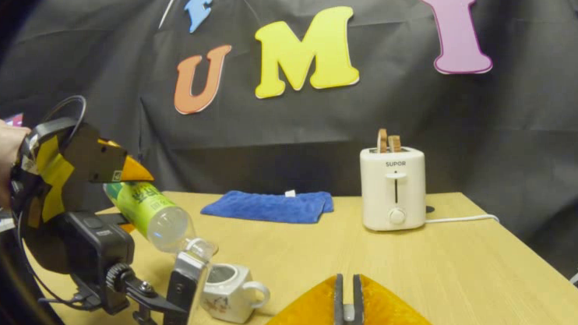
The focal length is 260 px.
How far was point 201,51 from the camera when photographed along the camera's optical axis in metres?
1.021

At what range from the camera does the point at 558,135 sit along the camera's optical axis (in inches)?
15.33

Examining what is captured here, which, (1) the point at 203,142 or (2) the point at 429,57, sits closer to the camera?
(2) the point at 429,57

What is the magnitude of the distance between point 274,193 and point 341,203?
0.850 ft

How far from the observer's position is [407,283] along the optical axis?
259mm

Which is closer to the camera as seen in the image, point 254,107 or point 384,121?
point 384,121

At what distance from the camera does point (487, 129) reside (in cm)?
52.2

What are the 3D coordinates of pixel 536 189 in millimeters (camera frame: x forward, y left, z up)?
(441, -649, -65)

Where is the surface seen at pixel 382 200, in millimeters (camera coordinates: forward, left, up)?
(440, -169, -78)

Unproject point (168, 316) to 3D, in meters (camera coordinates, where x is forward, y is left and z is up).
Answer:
(0.146, 0.103, -0.126)

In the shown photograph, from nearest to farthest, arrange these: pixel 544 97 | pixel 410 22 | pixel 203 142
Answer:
pixel 544 97, pixel 410 22, pixel 203 142

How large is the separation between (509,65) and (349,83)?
46.5cm

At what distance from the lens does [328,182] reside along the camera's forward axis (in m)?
0.767

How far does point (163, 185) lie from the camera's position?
116.5 centimetres

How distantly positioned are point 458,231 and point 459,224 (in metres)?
0.040

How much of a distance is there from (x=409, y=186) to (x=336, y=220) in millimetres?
202

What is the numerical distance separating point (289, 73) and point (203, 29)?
0.636m

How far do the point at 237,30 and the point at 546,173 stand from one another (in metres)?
1.213

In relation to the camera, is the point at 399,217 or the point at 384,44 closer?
the point at 399,217

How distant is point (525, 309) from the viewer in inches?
5.17

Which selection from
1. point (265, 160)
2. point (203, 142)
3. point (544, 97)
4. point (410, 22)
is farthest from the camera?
point (203, 142)

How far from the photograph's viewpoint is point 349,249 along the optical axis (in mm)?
393

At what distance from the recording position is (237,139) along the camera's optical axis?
90.4 centimetres
